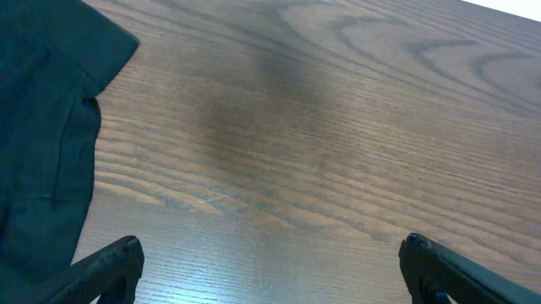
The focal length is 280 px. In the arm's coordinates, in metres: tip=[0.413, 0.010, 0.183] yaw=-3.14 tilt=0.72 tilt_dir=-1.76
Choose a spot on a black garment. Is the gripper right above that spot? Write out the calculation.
Black garment: pixel (66, 50)
Going straight down, the gripper lands at: (239, 231)
Gap right in the image ≈ -0.193 m
Gap up in the image ≈ 0.184 m
Image right, in the arm's axes = (cos(yaw), sin(yaw)) = (cos(-3.14), sin(-3.14)) = (-1.000, -0.002)
Image up, in the arm's axes = (-sin(yaw), cos(yaw)) = (0.002, -1.000)
Move = gap right × image right + gap up × image up = -0.193 × (-1.000, -0.002) + 0.184 × (0.002, -1.000) = (0.193, -0.184) m
Goal = tip + move = (0.413, 0.010) + (0.193, -0.184) = (0.606, -0.174) m
Length of the move = √(0.193² + (-0.184)²) = 0.267 m
Lined up (within 0.02 m)? 0.267 ≥ 0.02, so no
